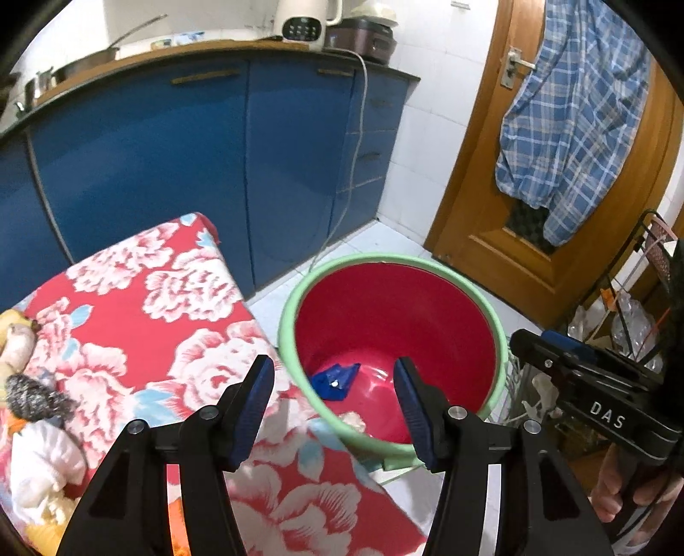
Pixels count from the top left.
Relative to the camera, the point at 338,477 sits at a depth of 14.5 cm.
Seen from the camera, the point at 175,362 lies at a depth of 18.3 cm.
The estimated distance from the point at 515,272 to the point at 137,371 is 122.2 cm.
